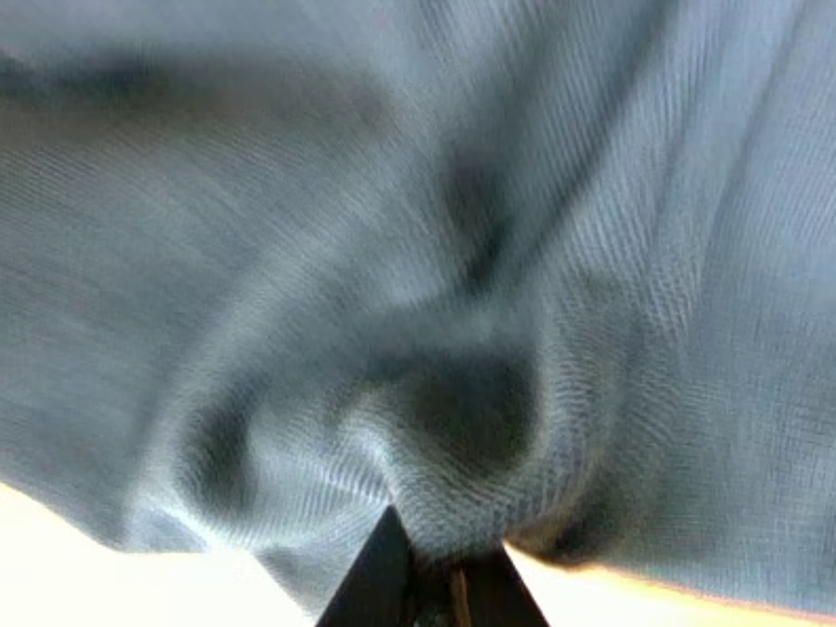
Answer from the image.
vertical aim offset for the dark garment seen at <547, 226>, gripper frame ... up by 2.7 centimetres
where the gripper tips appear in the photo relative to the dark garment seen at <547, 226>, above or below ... below
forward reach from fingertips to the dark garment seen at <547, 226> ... 5.0 centimetres
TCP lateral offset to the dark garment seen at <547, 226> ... right by 2.2 centimetres
